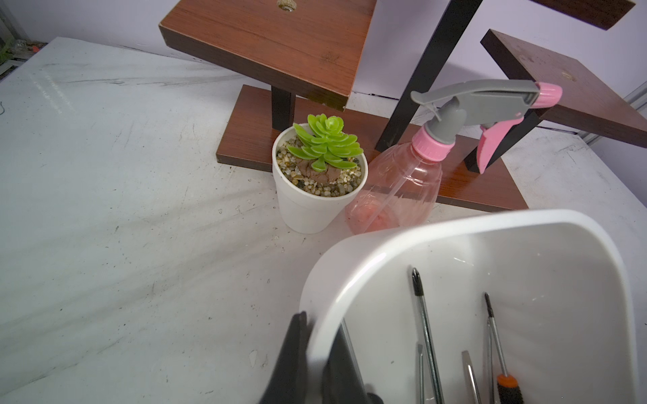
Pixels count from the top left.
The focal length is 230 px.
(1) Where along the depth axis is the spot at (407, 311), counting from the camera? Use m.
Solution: The camera is 0.160m from the spot at (407, 311).
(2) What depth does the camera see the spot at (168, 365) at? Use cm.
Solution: 18.0cm or so.
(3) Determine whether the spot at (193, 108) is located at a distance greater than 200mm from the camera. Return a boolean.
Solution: true
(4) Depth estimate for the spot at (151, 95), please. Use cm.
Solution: 33.5cm or so.
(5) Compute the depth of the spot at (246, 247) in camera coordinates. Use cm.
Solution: Roughly 24.5cm from the viewpoint.
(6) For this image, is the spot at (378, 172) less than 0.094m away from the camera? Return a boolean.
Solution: false
